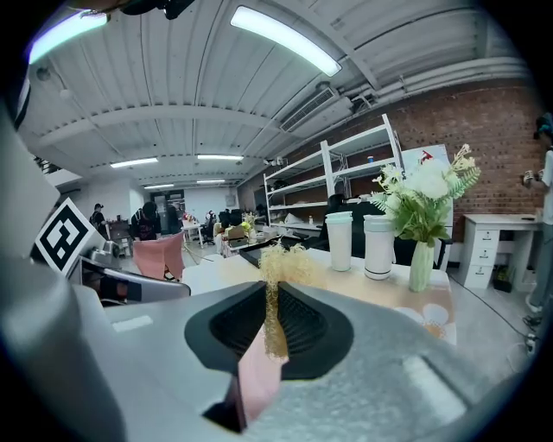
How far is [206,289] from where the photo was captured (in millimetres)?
360

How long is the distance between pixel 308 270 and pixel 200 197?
5552 mm

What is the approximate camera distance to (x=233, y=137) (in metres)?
2.85

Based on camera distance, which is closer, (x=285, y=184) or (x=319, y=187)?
(x=319, y=187)

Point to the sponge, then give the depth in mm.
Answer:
[278,275], 108 mm

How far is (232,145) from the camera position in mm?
3193

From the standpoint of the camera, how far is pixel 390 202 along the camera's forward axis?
0.754ft

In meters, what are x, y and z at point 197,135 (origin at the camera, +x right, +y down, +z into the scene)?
(-1.726, -1.850, 2.442)

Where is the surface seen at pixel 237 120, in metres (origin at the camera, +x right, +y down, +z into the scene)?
(-0.658, -1.764, 2.014)

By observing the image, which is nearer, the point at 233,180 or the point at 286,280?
the point at 286,280

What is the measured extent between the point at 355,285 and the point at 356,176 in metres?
2.26

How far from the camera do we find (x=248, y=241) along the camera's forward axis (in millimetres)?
1312

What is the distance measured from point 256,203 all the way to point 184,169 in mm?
2876

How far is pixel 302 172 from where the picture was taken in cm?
309.0

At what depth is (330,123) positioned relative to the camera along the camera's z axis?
2.14 meters

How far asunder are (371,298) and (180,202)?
19.171 feet

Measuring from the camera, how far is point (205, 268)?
52.3cm

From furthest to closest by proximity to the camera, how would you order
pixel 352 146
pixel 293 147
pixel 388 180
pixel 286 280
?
pixel 293 147 > pixel 352 146 > pixel 388 180 > pixel 286 280
